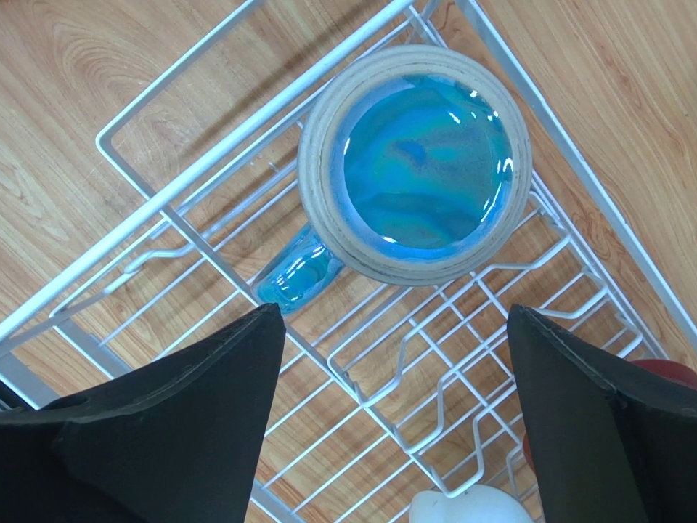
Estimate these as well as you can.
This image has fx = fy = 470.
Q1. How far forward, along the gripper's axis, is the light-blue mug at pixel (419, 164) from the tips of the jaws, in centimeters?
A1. The light-blue mug at pixel (419, 164) is 4.7 cm ahead.

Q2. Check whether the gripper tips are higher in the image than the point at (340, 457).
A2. Yep.

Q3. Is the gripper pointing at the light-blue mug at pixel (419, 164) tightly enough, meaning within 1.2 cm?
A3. Nope.

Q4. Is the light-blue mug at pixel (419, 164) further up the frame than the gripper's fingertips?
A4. Yep.

